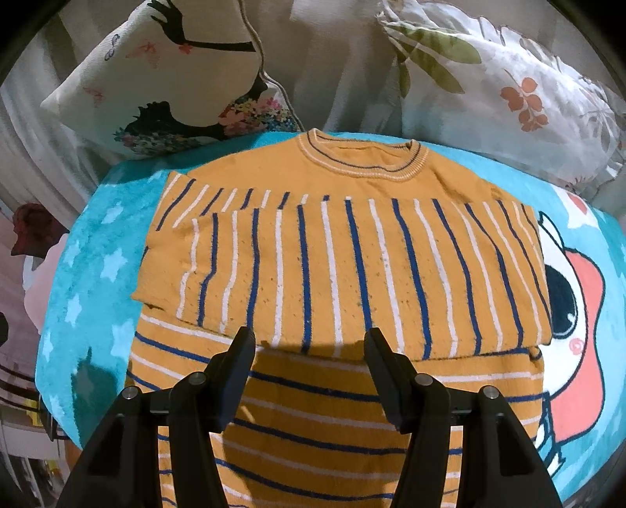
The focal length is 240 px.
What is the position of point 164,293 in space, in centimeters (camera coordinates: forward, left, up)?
(17.4, 12.1, -2.1)

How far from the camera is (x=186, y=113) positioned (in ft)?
0.713

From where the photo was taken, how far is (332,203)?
7.96 inches

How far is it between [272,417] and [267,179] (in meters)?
0.224

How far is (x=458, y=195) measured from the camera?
20.8cm

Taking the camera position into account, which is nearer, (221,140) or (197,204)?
(197,204)

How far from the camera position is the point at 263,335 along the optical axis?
0.163 m

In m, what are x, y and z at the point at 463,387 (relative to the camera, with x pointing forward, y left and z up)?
(0.137, -0.115, -0.089)

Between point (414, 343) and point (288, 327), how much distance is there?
88mm

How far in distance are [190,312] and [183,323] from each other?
0.023m

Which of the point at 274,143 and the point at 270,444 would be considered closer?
the point at 270,444

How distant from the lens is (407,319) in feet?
0.512

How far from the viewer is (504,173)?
9.05 inches

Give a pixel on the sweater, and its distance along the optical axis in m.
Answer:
(344,265), 0.178 m

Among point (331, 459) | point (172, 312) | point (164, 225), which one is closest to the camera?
point (331, 459)

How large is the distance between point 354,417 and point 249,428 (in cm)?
7.5

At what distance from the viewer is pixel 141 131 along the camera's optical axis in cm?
22.7

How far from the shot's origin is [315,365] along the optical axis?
0.525 feet
